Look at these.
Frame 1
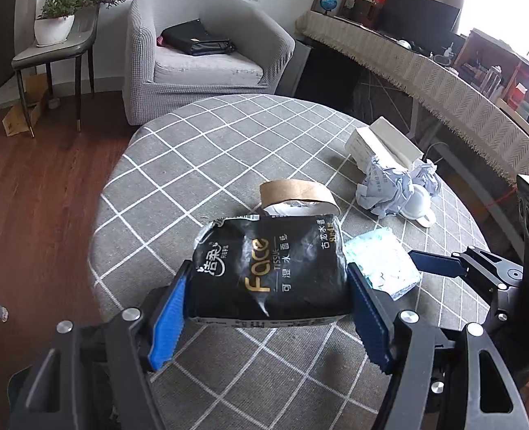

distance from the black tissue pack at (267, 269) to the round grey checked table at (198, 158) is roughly 0.15 meters
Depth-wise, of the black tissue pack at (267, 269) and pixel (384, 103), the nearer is the black tissue pack at (267, 269).
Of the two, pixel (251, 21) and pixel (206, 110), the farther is pixel (251, 21).
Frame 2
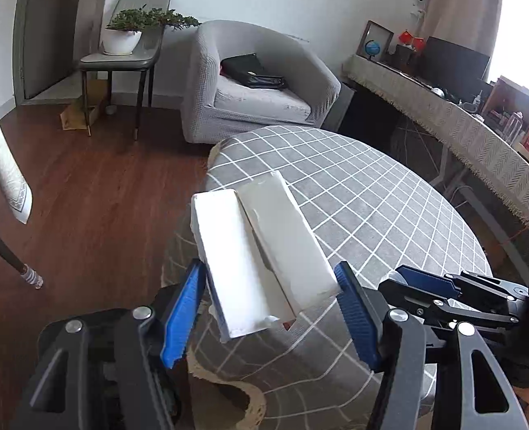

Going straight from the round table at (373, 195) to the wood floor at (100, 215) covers 0.88 meters.
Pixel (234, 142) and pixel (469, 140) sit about 0.95 meters from each other.
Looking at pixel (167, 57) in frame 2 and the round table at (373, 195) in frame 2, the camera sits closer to the round table at (373, 195) in frame 2.
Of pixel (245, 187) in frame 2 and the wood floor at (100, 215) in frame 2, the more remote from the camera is the wood floor at (100, 215) in frame 2.
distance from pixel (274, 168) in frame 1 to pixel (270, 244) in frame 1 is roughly 0.14 meters
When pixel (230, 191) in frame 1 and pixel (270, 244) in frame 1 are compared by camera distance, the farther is pixel (230, 191) in frame 1.
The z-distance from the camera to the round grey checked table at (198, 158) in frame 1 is 0.22 meters.
